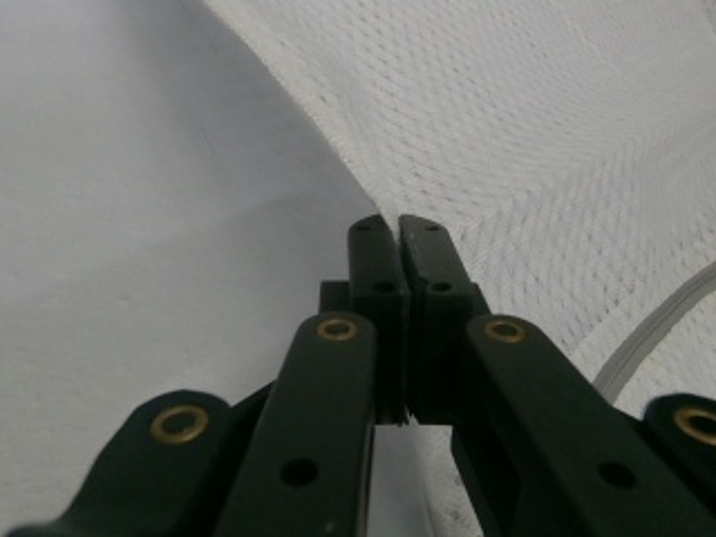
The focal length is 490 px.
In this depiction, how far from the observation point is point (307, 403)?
62 millimetres

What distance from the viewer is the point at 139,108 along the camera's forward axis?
0.134 m

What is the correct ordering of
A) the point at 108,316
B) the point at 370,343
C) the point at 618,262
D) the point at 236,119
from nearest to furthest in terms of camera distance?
the point at 370,343
the point at 108,316
the point at 236,119
the point at 618,262

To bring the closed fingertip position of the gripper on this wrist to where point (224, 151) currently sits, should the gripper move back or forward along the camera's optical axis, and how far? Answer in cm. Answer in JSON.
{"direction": "forward", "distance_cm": 2.9}

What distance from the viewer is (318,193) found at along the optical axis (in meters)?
0.146

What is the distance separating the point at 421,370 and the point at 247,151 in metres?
0.090

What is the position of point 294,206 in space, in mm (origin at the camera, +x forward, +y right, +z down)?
(142, -19, -18)

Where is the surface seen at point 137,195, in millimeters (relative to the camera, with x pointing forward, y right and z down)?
(126, -57, -19)

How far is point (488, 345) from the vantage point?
0.240 ft

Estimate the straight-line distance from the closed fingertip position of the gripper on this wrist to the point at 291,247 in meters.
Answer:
0.040

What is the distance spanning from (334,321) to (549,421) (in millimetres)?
36

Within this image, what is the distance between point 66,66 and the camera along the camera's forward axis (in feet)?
0.428

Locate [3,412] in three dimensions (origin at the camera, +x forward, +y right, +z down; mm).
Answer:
(99, -73, 30)

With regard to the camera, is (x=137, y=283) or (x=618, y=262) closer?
(x=137, y=283)

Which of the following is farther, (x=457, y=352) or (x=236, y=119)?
(x=236, y=119)

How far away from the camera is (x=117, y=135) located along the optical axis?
0.129m

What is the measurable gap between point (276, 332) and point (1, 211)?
0.230 feet

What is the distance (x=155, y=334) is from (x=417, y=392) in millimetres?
66

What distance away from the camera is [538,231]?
17.4 cm

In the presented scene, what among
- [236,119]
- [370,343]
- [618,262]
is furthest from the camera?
[618,262]

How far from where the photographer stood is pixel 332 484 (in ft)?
0.166

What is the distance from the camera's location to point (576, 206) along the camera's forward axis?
18.6 centimetres

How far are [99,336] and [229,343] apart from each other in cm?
2.9

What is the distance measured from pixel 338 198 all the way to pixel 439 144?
0.165ft

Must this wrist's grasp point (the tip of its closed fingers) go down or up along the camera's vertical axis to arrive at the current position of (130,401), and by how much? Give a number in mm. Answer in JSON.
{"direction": "down", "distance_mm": 28}

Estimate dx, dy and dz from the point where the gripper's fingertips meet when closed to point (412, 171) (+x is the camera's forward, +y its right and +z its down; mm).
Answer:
(52, 8, -35)

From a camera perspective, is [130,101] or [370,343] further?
[130,101]
